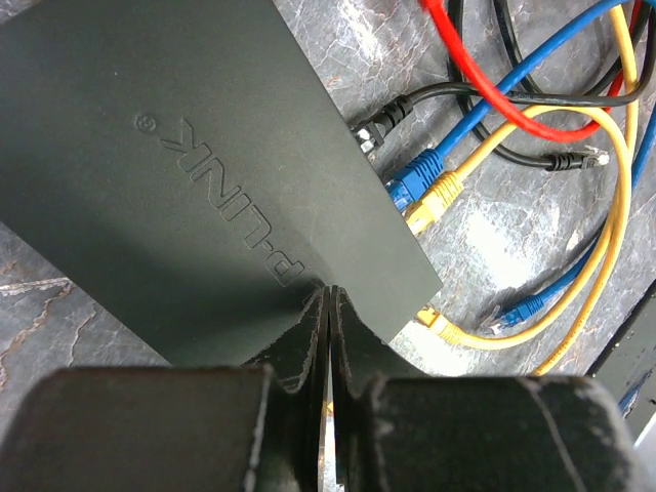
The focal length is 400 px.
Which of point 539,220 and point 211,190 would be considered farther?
point 539,220

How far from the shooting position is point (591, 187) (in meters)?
0.26

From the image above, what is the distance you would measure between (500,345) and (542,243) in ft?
0.23

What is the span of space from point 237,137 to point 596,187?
0.24 meters

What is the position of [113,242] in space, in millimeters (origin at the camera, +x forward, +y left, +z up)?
(117, 64, 1)

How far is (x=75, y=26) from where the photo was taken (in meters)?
0.10

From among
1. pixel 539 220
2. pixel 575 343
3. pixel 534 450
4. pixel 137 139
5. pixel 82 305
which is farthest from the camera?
pixel 575 343

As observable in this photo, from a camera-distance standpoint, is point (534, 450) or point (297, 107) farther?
point (297, 107)

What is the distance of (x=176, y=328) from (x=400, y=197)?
10.1 centimetres

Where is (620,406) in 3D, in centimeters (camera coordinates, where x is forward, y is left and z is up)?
(33.3, -24.0, -13.3)

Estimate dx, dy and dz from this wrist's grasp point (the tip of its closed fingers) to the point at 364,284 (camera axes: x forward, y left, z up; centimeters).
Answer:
(1.2, -1.4, 0.4)

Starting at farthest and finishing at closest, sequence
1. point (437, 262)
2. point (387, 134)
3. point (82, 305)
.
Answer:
1. point (437, 262)
2. point (387, 134)
3. point (82, 305)

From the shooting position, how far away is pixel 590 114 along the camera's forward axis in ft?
0.68

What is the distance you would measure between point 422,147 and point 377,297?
0.08 metres

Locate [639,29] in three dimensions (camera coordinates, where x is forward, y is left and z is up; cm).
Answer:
(23.4, -17.9, 12.8)

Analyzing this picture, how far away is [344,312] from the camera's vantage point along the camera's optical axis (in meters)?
0.12

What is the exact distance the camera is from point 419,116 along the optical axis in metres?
0.19

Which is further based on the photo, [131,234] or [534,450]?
[131,234]

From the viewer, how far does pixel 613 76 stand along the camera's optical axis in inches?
9.20

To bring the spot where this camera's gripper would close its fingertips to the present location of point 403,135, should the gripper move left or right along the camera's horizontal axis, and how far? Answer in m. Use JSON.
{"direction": "right", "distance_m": 0.034}

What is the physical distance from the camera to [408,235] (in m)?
0.17

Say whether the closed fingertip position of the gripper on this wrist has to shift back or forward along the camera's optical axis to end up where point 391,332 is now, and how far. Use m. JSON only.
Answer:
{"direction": "forward", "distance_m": 0.023}

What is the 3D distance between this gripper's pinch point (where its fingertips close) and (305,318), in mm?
36

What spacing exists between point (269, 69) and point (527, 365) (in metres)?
0.25

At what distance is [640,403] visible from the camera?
344mm

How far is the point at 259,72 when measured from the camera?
12.6cm
